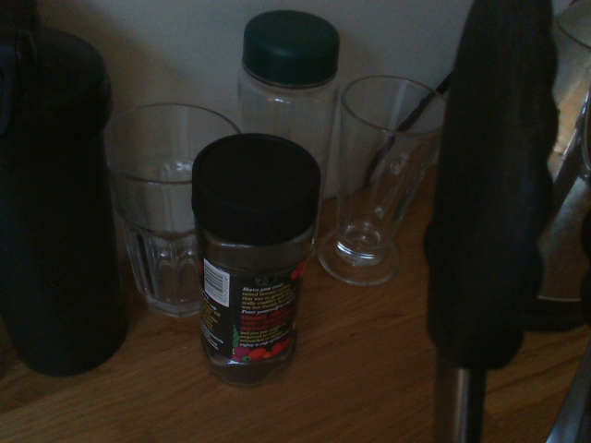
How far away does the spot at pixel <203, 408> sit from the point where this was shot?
About 0.377 meters

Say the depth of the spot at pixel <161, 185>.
About 0.327 meters

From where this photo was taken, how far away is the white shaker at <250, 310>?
Not in view

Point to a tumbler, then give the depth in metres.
<166, 212>, 0.344 meters

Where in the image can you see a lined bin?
Not visible

